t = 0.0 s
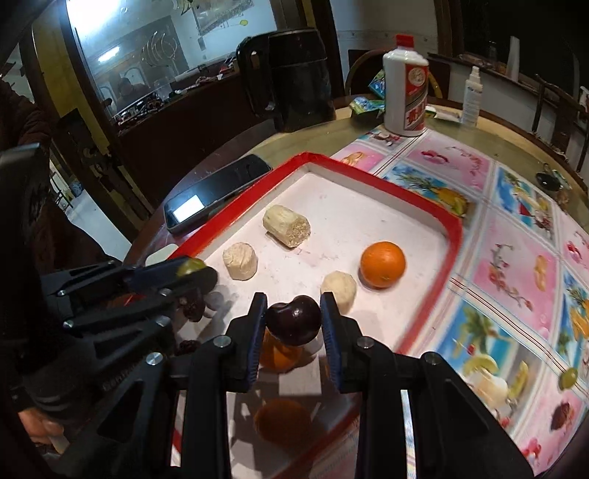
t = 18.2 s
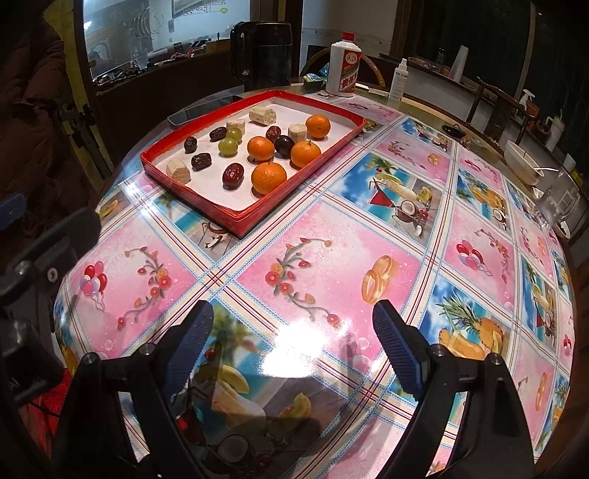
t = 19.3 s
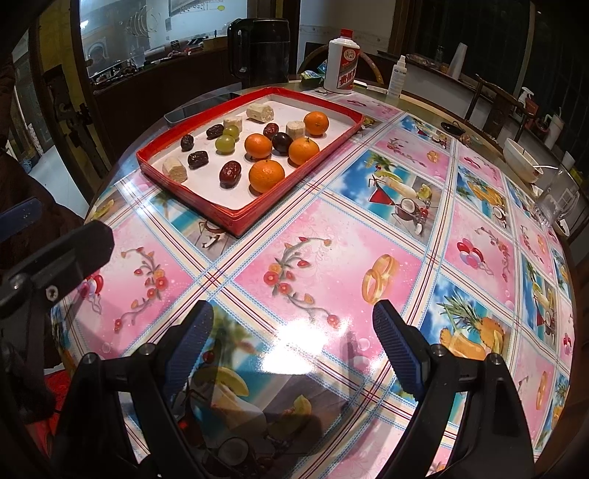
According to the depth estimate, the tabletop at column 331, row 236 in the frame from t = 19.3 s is 20.5 cm from the camera.
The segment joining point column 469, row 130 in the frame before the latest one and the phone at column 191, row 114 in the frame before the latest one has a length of 92.4 cm.
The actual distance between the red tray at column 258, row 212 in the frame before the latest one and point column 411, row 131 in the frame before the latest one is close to 40.6 cm.
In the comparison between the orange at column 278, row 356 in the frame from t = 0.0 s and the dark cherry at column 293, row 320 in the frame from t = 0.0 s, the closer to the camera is the dark cherry.
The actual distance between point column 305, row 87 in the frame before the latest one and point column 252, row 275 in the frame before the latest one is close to 56.8 cm.
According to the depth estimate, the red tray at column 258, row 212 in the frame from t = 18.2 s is 19.5 cm from the camera.
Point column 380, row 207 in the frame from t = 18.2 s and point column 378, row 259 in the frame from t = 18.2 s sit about 7.0 cm from each other.
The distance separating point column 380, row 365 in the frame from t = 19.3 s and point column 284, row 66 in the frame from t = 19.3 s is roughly 72.8 cm.
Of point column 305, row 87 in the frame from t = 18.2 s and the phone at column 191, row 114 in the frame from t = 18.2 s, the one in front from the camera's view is the phone at column 191, row 114 in the frame from t = 18.2 s.
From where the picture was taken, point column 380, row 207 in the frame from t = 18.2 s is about 23.8 cm away.
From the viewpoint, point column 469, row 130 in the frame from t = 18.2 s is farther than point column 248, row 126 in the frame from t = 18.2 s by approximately 26.0 cm.
